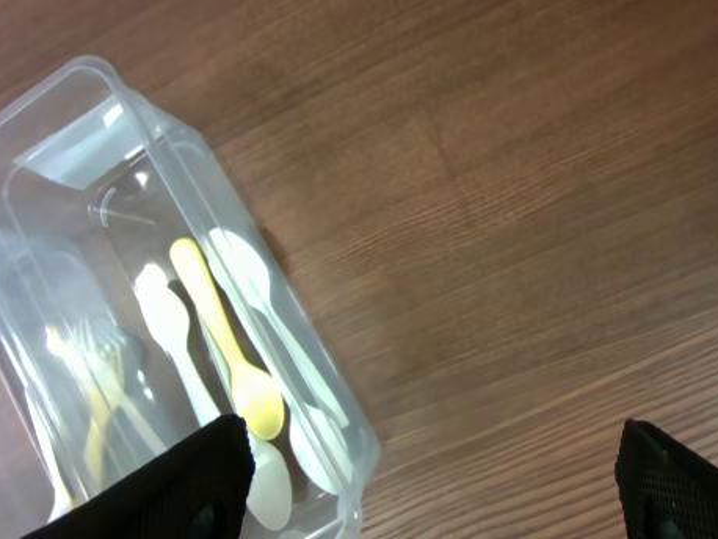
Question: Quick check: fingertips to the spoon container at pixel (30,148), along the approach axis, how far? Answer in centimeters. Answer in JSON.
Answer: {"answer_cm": 25.2}

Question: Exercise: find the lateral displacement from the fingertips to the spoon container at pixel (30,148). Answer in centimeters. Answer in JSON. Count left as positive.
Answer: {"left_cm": 26.3}

